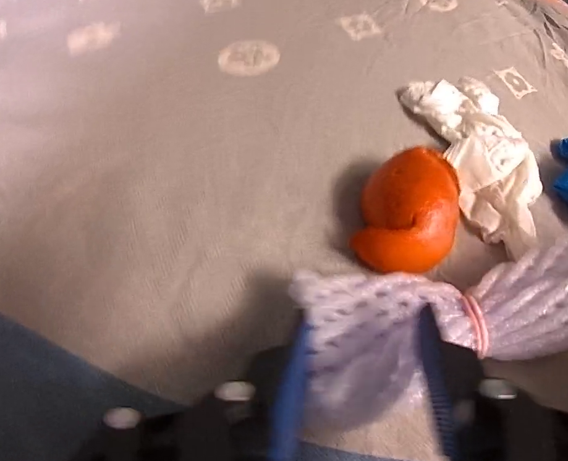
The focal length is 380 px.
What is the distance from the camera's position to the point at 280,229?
0.554 feet

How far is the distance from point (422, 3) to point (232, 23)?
0.197m

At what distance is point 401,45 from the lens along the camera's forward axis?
280mm

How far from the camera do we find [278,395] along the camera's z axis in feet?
0.262

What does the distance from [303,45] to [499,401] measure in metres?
0.271

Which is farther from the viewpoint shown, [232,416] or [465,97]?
[465,97]

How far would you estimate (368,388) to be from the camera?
4.44 inches

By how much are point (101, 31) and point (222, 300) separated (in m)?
0.267

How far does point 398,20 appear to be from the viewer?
30.1cm

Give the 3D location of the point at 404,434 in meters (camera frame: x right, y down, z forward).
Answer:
(0.039, 0.073, 0.116)

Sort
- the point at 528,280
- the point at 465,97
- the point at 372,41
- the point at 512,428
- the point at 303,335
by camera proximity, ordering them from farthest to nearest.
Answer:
the point at 372,41 → the point at 465,97 → the point at 528,280 → the point at 303,335 → the point at 512,428

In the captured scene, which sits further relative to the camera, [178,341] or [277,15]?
[277,15]

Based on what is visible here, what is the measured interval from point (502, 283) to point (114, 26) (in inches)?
13.33

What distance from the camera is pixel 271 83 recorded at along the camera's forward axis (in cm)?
23.5

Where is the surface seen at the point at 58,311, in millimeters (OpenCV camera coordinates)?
(-95, 32, 135)

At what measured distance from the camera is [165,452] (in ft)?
0.240

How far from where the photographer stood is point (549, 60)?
0.978 ft

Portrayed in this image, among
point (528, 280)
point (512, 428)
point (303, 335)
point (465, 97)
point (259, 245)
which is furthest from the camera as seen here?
point (465, 97)

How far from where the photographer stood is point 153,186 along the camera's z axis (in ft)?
0.583

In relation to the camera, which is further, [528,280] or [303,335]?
[528,280]

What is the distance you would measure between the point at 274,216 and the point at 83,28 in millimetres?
268

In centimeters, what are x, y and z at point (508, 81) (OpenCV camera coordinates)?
(19.1, -13.3, 27.2)
